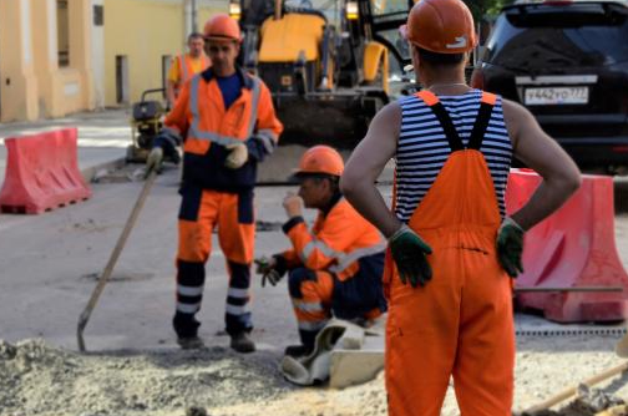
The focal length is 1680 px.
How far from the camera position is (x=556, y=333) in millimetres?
9529

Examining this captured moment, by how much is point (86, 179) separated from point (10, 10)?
12.8 metres

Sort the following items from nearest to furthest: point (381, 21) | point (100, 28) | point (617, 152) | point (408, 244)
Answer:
point (408, 244), point (617, 152), point (381, 21), point (100, 28)

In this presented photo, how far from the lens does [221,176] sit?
30.4ft

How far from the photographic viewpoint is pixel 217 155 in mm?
9296

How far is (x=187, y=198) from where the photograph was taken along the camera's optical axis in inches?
366

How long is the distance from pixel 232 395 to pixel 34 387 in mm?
942

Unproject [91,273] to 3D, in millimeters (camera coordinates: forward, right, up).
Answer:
(12481, -1646, -485)

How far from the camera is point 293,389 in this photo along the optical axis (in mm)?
8274

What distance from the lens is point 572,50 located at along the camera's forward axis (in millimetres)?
15454

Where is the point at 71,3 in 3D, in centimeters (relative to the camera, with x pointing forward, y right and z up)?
(3815, -547, 463)

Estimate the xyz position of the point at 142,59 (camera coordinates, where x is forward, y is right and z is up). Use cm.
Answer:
(4368, -444, 386)

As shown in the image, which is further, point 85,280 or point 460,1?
point 85,280

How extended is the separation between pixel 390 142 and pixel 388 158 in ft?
0.16

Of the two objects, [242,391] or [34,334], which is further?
[34,334]

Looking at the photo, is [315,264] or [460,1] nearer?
[460,1]

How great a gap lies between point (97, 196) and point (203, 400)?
10977mm

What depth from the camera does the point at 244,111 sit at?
946 centimetres

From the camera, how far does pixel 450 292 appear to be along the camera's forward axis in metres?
4.69

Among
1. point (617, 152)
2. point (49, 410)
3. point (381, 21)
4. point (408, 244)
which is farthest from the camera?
point (381, 21)

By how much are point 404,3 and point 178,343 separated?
49.1ft

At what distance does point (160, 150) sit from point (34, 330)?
1.42 m

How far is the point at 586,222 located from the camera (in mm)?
10127
